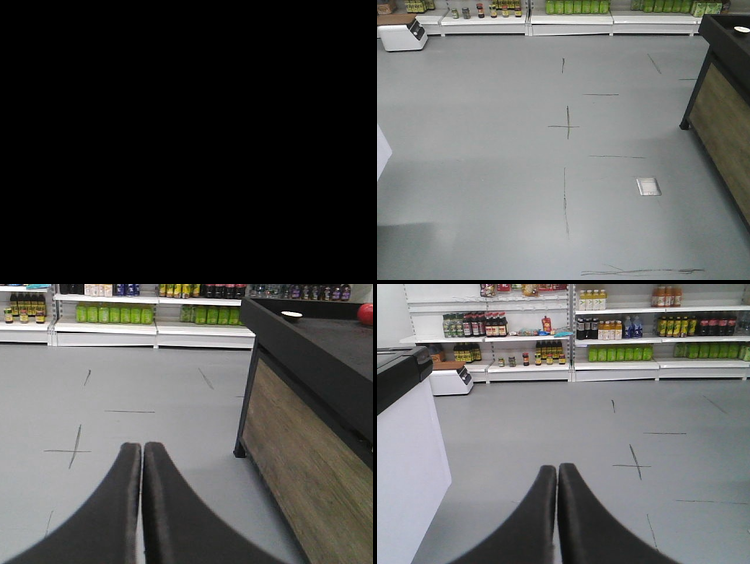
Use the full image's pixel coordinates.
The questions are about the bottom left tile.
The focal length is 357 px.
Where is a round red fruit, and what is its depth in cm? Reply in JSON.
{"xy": [366, 313], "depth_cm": 141.8}
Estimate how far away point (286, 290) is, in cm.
324.6
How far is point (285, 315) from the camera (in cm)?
141.6
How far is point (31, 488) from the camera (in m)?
1.494
